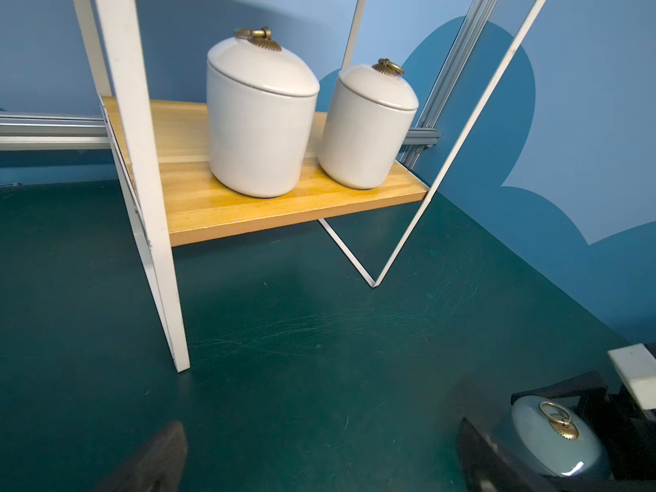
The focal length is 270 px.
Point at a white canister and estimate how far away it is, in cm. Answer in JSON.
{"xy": [263, 86], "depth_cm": 16.1}
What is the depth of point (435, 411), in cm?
31.9
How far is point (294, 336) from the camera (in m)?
0.329
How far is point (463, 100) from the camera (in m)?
0.685
